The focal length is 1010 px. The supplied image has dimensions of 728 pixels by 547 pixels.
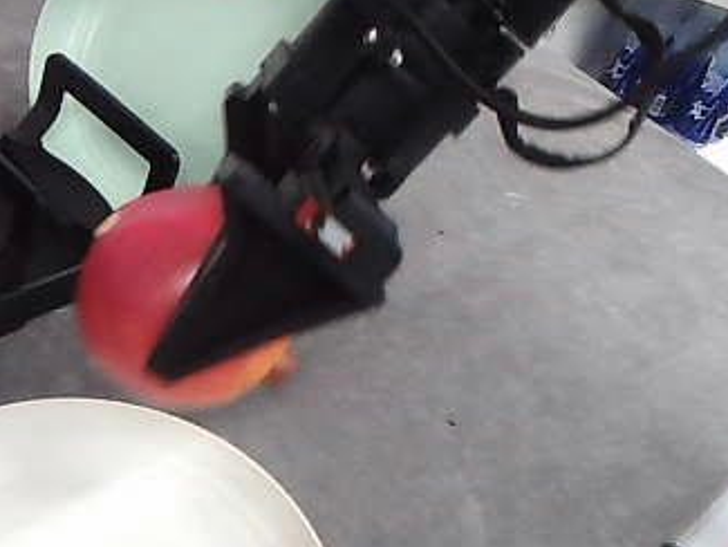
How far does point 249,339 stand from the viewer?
1.030 feet

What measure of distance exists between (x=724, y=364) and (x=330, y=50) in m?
0.509

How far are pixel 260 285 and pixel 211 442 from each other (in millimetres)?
183

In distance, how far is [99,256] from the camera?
318 millimetres

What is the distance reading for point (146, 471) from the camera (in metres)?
0.459

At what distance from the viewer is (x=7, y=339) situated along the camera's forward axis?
1.654 feet

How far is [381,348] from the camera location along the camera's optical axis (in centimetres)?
60.7

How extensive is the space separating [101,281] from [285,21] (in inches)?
12.35

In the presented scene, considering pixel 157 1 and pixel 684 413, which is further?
pixel 684 413

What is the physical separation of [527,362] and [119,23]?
0.328m

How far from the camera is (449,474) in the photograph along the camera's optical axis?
1.800 feet

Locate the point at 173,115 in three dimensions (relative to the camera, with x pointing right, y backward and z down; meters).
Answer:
(-0.113, -0.605, -0.094)

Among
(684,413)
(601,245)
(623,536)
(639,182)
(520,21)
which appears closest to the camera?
(520,21)

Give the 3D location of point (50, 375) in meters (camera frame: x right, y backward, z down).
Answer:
(-0.156, -0.498, 0.051)

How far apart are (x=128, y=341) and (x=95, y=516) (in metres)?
0.156

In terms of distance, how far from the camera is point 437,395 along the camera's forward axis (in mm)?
592

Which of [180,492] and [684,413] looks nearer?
[180,492]

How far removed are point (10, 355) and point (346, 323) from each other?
0.201m

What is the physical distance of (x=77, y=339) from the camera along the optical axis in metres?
0.522

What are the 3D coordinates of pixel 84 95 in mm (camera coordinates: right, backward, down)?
(-157, -570, -100)

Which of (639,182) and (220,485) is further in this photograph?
(639,182)

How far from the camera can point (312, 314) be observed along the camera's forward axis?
12.32 inches

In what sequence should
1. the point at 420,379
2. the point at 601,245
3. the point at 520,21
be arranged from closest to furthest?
1. the point at 520,21
2. the point at 420,379
3. the point at 601,245
